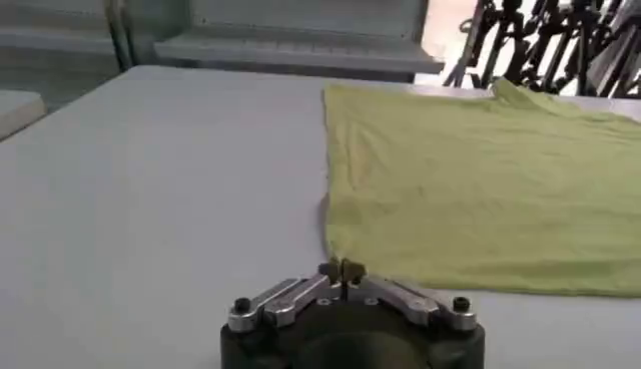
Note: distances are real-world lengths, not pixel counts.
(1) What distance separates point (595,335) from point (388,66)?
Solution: 38.2 in
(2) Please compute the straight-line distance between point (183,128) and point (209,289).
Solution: 9.6 in
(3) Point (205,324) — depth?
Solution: 7.3 in
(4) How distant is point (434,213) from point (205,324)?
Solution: 7.9 in
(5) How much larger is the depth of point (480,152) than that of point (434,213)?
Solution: 4.2 in
